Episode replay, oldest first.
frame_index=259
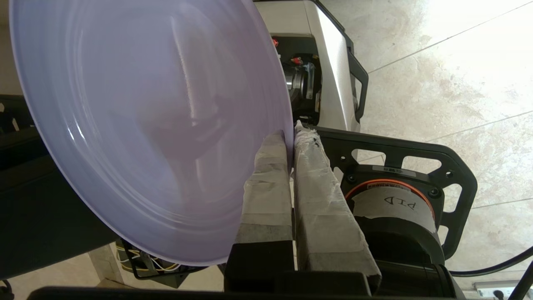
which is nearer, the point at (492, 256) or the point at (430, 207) the point at (430, 207)
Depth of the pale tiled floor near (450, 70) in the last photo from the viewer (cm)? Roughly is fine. 91 cm
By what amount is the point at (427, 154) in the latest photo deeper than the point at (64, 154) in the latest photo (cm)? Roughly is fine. 8 cm
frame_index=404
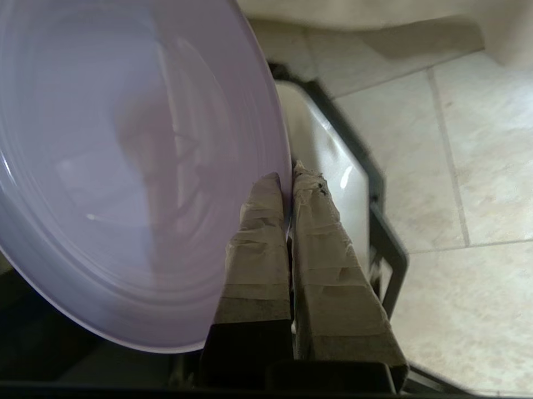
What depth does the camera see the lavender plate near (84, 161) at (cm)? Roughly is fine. 20 cm
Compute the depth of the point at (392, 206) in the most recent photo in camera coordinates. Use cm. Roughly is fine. 69 cm
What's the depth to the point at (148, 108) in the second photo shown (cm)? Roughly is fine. 18 cm
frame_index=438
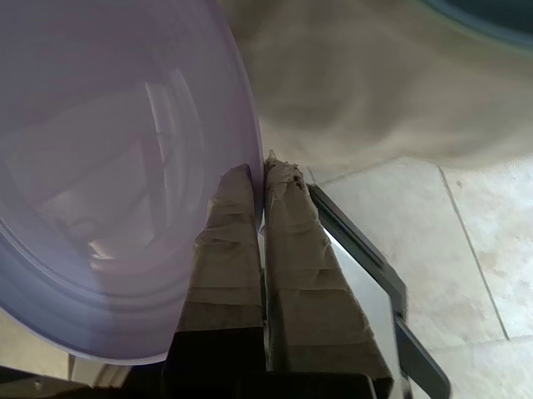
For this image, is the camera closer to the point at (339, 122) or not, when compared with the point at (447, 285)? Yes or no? yes
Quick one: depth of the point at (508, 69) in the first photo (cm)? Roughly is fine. 85 cm
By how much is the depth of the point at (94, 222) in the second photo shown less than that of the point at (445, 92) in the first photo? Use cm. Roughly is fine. 73 cm
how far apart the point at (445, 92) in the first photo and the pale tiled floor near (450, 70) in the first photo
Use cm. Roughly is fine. 7 cm
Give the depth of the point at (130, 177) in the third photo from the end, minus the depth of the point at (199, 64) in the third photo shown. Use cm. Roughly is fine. 6 cm
